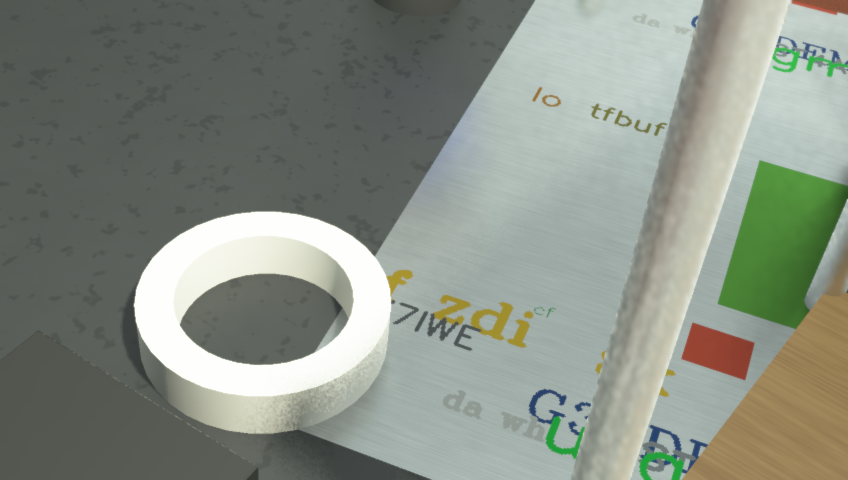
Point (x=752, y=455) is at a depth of 47.4 centimeters.
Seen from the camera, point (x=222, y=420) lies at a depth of 47.6 centimeters.
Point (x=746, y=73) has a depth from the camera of 22.7 centimeters.
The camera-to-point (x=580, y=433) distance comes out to 49.2 centimeters.
